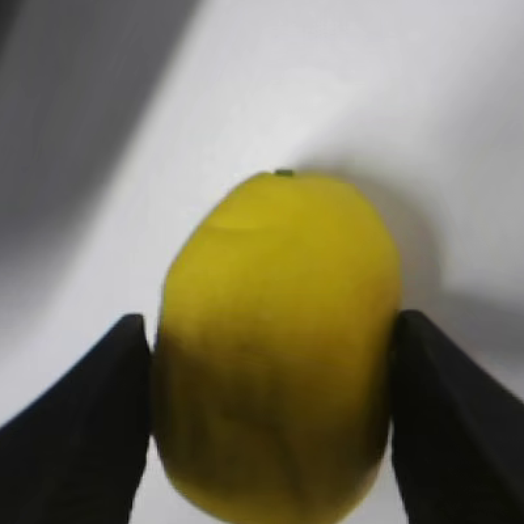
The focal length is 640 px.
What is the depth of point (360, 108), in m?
0.134
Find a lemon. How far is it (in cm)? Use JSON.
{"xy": [280, 288], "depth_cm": 9.9}
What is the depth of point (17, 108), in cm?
16.5
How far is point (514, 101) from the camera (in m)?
0.123
